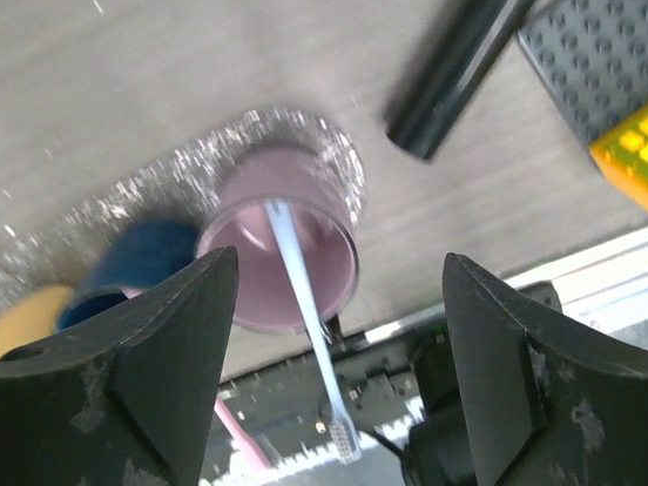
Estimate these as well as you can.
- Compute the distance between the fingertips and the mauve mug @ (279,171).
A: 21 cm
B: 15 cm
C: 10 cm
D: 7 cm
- B
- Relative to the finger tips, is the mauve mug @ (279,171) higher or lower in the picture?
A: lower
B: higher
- B
